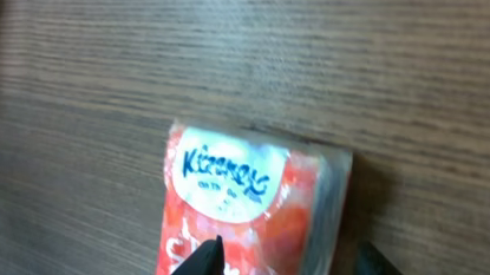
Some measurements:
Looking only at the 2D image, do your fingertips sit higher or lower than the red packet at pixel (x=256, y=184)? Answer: In the 2D image, the fingertips appear lower than the red packet at pixel (x=256, y=184).
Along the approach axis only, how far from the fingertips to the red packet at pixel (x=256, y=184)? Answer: It's 0.8 in.
